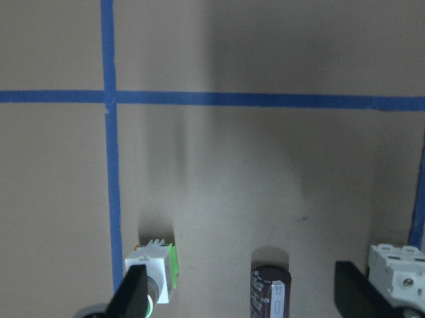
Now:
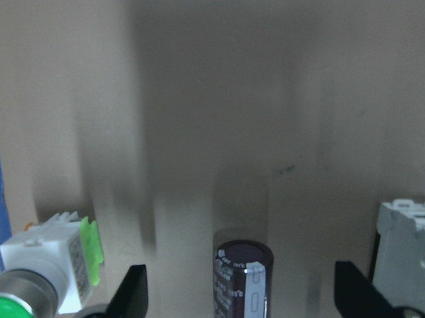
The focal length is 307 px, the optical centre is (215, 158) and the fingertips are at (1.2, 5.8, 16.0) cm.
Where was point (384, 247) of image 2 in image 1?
[371, 276]
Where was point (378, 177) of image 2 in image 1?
[367, 228]
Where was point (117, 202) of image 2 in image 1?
[189, 234]
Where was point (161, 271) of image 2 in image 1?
[215, 282]
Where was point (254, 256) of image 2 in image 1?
[278, 276]
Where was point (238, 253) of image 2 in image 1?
[267, 273]
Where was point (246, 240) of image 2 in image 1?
[273, 265]
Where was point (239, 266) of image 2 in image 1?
[267, 282]
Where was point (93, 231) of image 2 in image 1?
[174, 252]
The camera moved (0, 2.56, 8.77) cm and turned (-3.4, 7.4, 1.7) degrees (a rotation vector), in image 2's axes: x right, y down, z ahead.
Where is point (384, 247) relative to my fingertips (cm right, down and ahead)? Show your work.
In image 1: (371, 276)
Lens distortion: small
With the camera's turn undone = (371, 276) rotated by (3.4, -7.4, -1.7) degrees = (324, 246)
Disparity in x = 324 - 384 = -60 px
Pixels from centre = 324 - 215 = 109 px
Depth = (focal length * move right - pixels from centre * move ahead) / disparity = (307 * 0 - 109 * 8.77) / (-60) = (0 - 955.93) / (-60) = -955.93 / (-60) = 15.9 cm
Right of the camera = (x - centre x) * depth / focal length = (384 - 215) * 15.9 / 307 = 8.8 cm
Down from the camera = (y - centre y) * depth / focal length = (247 - 158) * 15.9 / 307 = 4.6 cm
Offset = (right, down, depth) - fingertips = (8.8, 4.6, 15.9) - (1.2, 5.8, 16.0) = (7.6, -1.2, -0.1) cm
Between the fingers? no
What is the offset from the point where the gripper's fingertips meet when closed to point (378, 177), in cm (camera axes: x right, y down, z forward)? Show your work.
In image 1: (367, 228)
Lens distortion: small
With the camera's turn undone = (367, 228) rotated by (3.4, -7.4, -1.7) degrees = (321, 202)
Disparity in x = 321 - 378 = -57 px
Pixels from centre = 321 - 215 = 106 px
Depth = (focal length * move right - pixels from centre * move ahead) / disparity = (307 * 0 - 106 * 8.77) / (-57) = (0 - 929.62) / (-57) = -929.62 / (-57) = 16.3 cm
Right of the camera = (x - centre x) * depth / focal length = (378 - 215) * 16.3 / 307 = 8.7 cm
Down from the camera = (y - centre y) * depth / focal length = (177 - 158) * 16.3 / 307 = 1.0 cm
Offset = (right, down, depth) - fingertips = (8.7, 1.0, 16.3) - (1.2, 5.8, 16.0) = (7.5, -4.8, 0.3) cm
Between the fingers? no
